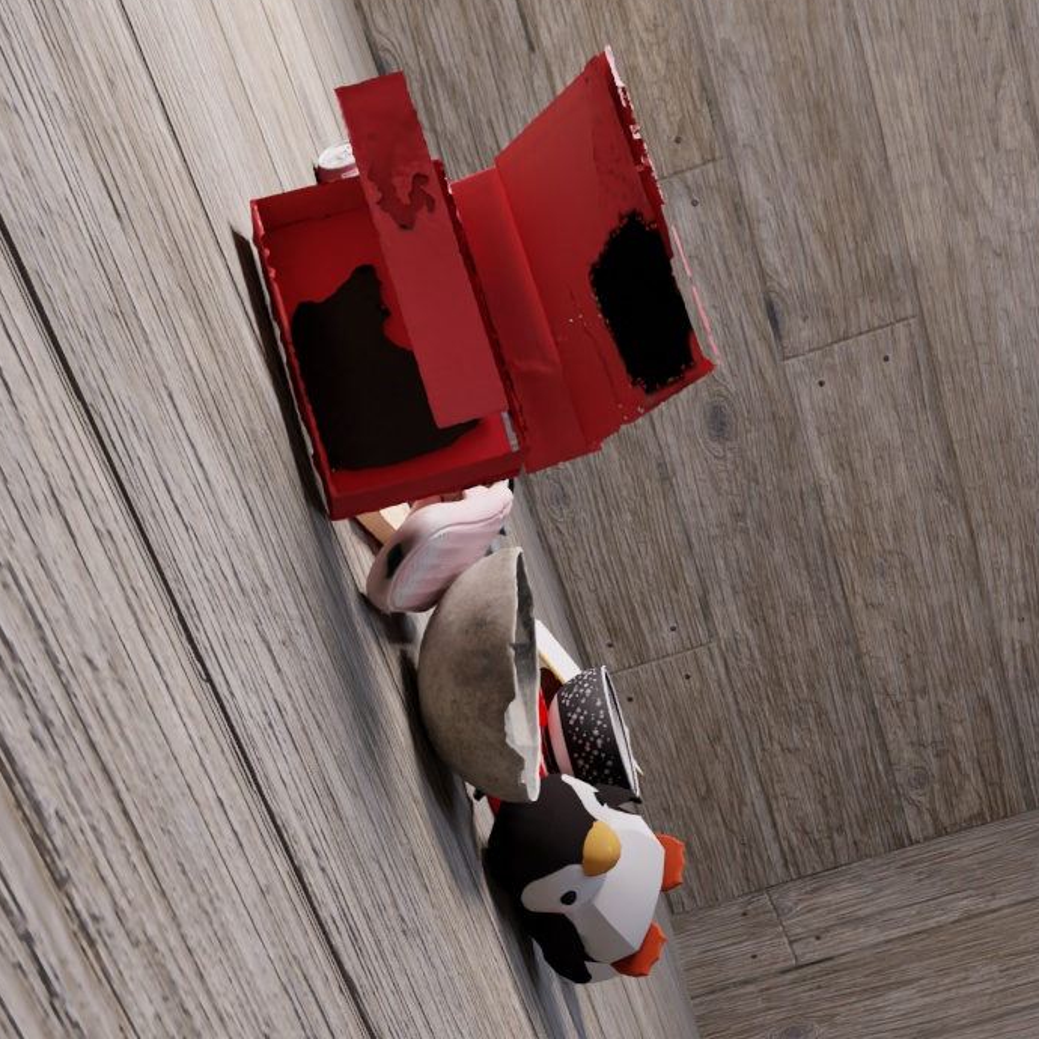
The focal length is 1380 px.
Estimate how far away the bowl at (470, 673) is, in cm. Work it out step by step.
Opposite edges: (505, 547), (510, 802)
Real span parallel to the image plane ≈ 17.9 cm
Apparent span = √((510 - 505)² + (802 - 547)²) = 255 px
Distance = focal length · real span / apparent span = 1380 · 17.9 / 255 = 96.9 cm
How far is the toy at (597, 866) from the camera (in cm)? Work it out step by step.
Opposite edges: (576, 777), (577, 984)
Real span parallel to the image plane ≈ 16.3 cm
Apparent span = √((577 - 576)² + (984 - 777)²) = 207 px
Distance = focal length · real span / apparent span = 1380 · 16.3 / 207 = 108.7 cm
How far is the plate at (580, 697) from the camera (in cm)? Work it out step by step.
Opposite edges: (537, 621), (639, 794)
Real span parallel to the image plane ≈ 20.4 cm
Apparent span = √((639 - 537)² + (794 - 621)²) = 201 px
Distance = focal length · real span / apparent span = 1380 · 20.4 / 201 = 140.1 cm
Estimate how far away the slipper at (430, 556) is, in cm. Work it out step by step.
Opposite edges: (374, 606), (506, 481)
Real span parallel to the image plane ≈ 12.9 cm
Apparent span = √((506 - 374)² + (606 - 481)²) = 182 px
Distance = focal length · real span / apparent span = 1380 · 12.9 / 182 = 97.8 cm
